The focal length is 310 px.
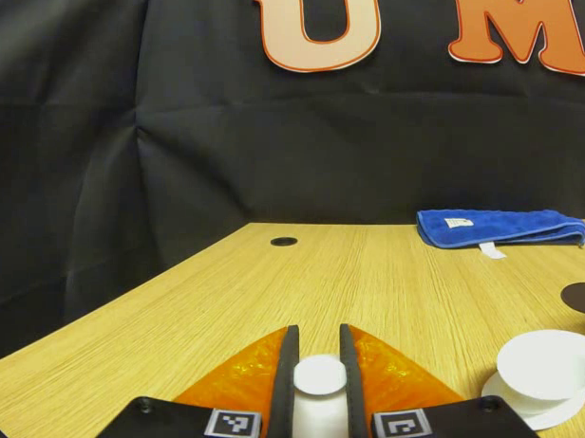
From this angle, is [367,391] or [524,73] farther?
[524,73]

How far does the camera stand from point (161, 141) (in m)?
0.687

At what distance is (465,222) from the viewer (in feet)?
1.884

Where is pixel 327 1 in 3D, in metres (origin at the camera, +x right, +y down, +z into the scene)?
(0.068, -0.569, 0.528)

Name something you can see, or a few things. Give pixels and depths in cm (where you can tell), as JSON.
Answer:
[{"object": "cup", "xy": [551, 366]}, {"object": "lid", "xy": [320, 378], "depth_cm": 10.1}, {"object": "whole blue cloth", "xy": [500, 227], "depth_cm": 52.3}, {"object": "table", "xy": [182, 309], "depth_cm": 37.1}]

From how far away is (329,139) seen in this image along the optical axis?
66.9 cm

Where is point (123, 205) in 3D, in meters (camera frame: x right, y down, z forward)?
(-0.400, -0.031, 0.641)

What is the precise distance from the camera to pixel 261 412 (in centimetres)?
7.9

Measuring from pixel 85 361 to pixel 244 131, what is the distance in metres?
0.636

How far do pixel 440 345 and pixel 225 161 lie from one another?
0.644 meters

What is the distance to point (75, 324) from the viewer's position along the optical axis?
30.1 centimetres

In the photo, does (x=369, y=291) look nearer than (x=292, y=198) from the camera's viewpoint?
Yes

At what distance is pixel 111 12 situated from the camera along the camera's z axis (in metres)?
0.471

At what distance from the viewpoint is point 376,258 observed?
53.7 centimetres

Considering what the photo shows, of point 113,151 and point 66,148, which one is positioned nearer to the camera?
point 66,148

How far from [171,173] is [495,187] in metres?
0.780

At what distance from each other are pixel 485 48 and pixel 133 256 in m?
0.976

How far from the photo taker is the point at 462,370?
0.223 m
